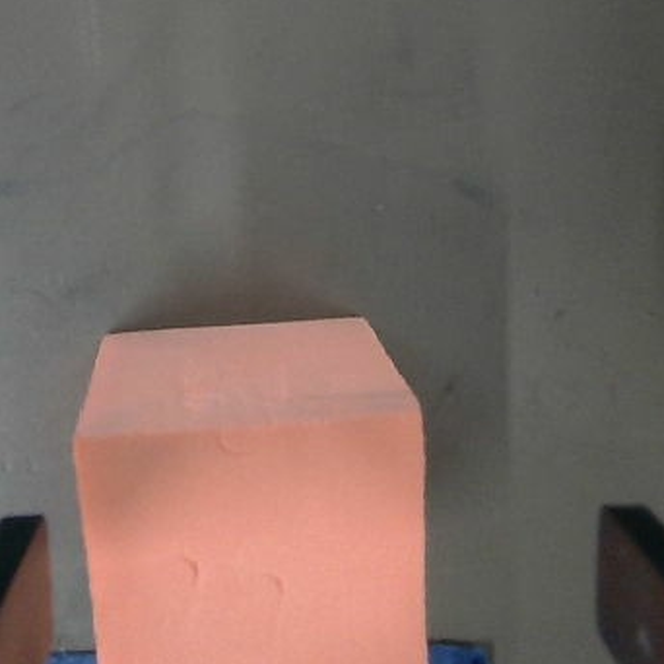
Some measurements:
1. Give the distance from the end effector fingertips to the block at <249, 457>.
1.9cm
